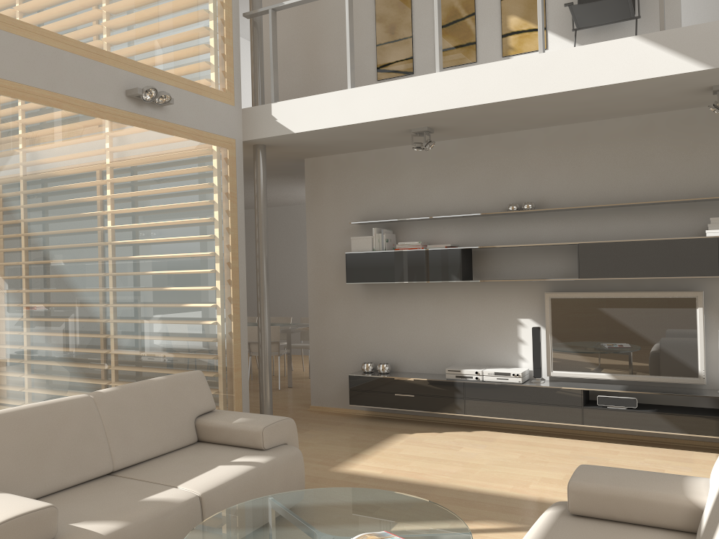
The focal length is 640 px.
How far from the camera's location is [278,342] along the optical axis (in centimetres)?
813

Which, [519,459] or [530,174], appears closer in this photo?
[519,459]

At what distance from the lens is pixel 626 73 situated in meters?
4.32

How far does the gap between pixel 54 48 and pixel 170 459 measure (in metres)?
2.77

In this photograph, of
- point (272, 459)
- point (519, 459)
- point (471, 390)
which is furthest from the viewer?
point (471, 390)

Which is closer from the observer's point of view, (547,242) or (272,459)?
(272,459)

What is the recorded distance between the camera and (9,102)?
155 inches

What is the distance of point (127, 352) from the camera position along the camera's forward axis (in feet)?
15.4

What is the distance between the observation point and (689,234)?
16.8 feet

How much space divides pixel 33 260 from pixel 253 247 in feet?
26.1

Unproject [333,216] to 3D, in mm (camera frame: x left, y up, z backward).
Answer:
(269, 553, -6722)

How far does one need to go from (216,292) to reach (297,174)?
2.81 m

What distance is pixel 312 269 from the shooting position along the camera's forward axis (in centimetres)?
685

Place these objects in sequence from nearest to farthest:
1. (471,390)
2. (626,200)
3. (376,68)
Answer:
1. (626,200)
2. (471,390)
3. (376,68)

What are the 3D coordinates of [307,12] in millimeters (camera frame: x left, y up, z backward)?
(561, 2755, -6856)

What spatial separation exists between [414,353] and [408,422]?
666 millimetres

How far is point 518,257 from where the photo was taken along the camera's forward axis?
5788 mm

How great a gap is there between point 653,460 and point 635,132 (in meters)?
2.62

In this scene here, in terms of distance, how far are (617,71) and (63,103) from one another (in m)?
3.74

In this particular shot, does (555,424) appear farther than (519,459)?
Yes

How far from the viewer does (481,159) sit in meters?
5.95

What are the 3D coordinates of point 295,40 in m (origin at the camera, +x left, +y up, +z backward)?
(0.69, 2.48, -6.93)

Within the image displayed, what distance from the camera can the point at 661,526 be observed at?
8.18 feet
